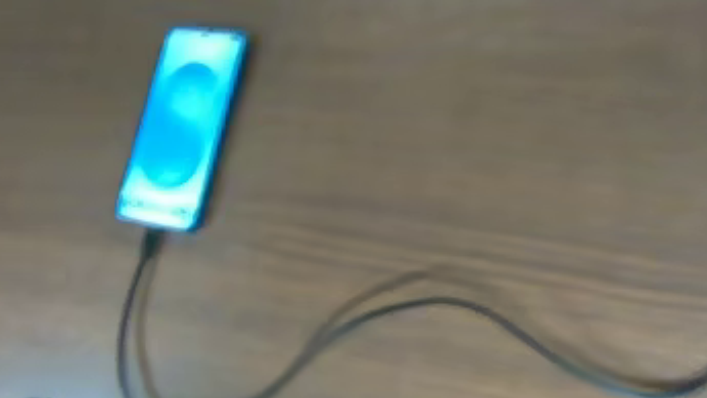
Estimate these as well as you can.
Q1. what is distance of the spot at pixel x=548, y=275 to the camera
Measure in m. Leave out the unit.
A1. 0.420

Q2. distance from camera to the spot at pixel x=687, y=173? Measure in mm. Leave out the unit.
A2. 407

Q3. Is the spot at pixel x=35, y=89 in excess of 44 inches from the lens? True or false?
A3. False.

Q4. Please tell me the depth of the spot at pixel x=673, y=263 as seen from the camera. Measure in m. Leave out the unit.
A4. 0.398

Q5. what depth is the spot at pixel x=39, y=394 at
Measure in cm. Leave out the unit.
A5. 52.4

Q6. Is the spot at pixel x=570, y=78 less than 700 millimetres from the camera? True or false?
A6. True.

